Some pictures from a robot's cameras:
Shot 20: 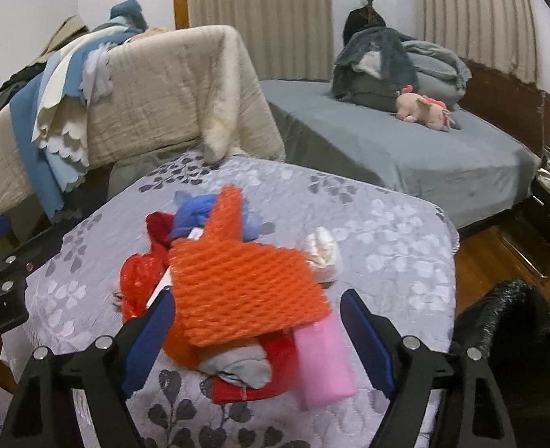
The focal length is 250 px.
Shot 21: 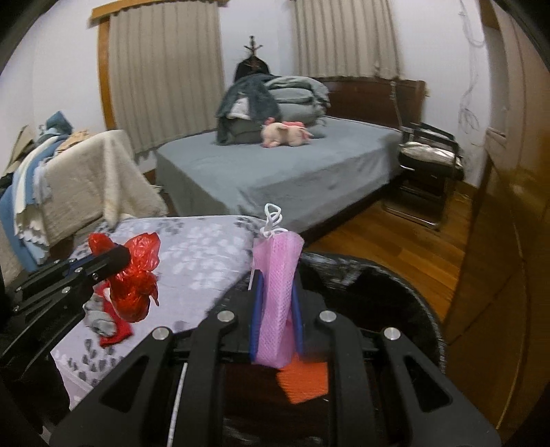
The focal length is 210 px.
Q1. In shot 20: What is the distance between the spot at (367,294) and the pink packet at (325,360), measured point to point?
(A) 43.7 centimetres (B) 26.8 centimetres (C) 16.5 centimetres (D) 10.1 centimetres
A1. D

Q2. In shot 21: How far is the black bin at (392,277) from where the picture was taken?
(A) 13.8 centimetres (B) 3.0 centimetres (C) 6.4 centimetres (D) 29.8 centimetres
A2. D

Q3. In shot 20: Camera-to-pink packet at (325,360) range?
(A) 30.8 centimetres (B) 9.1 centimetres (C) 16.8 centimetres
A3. C

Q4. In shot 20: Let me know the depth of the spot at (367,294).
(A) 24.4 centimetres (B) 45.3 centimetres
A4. A

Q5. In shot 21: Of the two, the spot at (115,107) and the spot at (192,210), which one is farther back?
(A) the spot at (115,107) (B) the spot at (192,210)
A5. A

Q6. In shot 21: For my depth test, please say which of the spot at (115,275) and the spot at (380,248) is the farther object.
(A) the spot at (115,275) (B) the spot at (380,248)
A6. B

